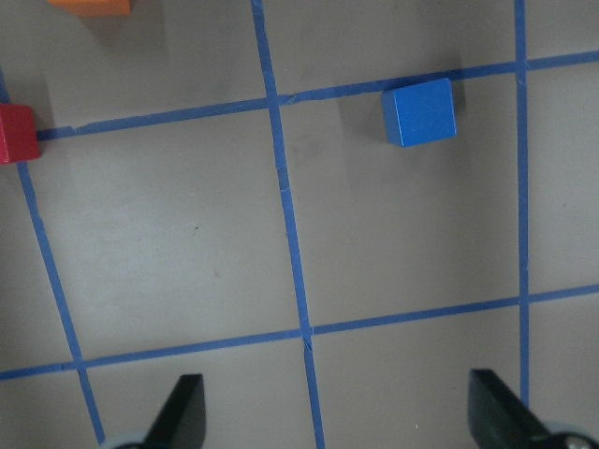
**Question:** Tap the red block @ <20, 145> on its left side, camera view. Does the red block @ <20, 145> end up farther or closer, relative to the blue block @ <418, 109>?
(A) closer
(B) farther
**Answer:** A

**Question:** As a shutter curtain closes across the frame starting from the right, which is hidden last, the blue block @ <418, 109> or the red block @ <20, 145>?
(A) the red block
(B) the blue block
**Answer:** A

